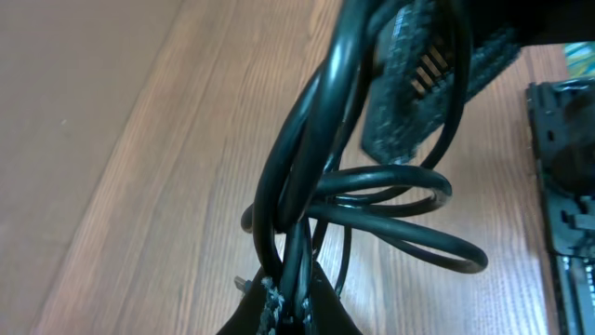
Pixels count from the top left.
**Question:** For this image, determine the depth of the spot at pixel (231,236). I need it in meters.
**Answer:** 0.477 m.

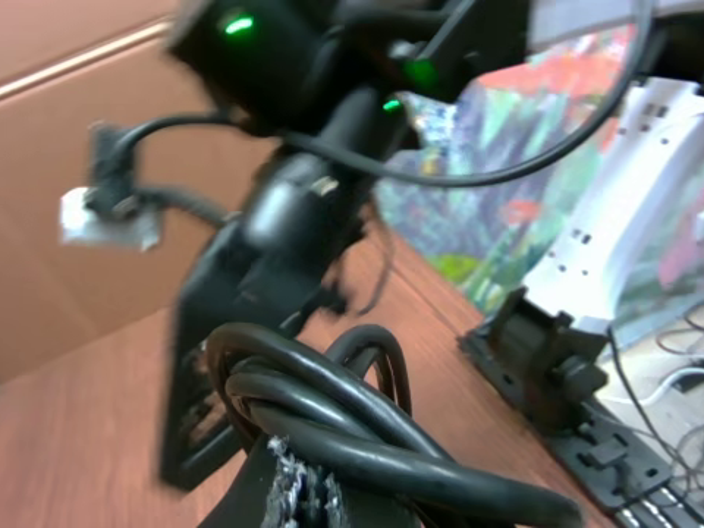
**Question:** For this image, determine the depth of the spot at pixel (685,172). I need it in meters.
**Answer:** 0.367 m.

